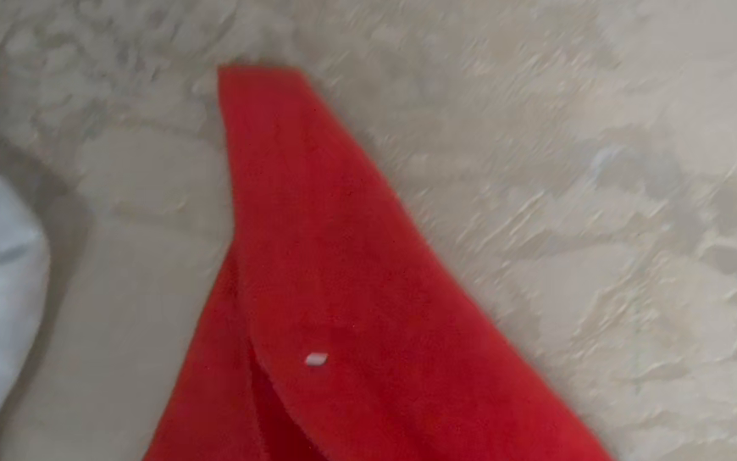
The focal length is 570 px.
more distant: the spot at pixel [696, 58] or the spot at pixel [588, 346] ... The spot at pixel [696, 58].
